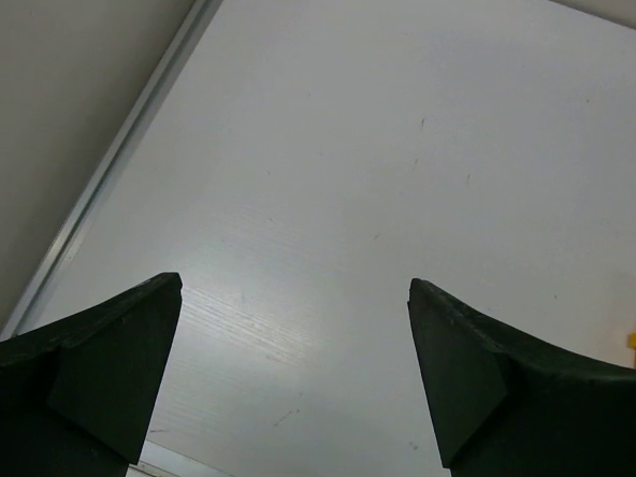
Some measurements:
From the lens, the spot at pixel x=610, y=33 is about 58.0 centimeters away.
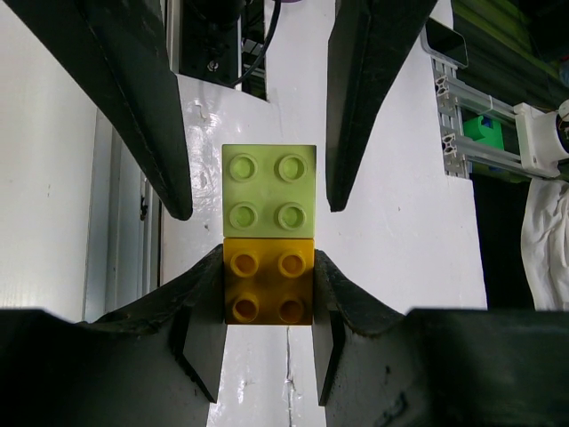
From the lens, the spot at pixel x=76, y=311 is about 30.5 centimeters away.
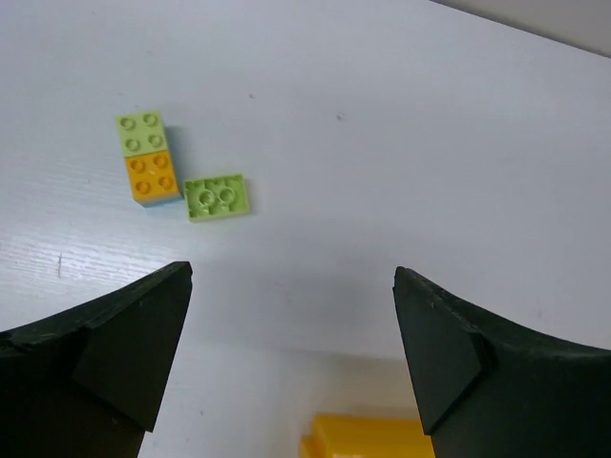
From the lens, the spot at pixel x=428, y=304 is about 10.7 centimeters away.
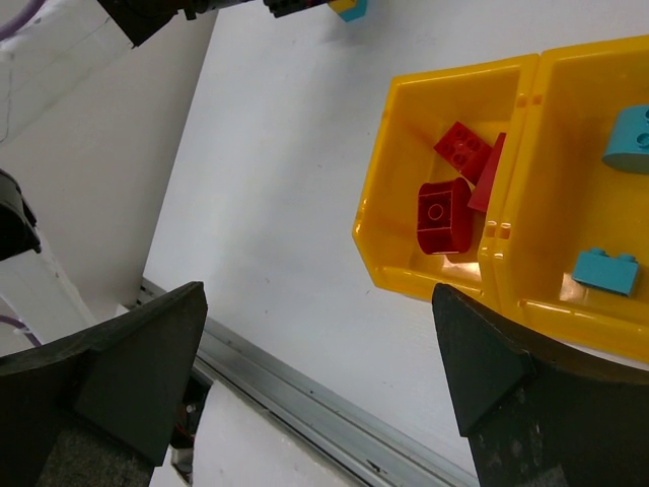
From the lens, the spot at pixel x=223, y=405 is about 51.4 centimeters away.
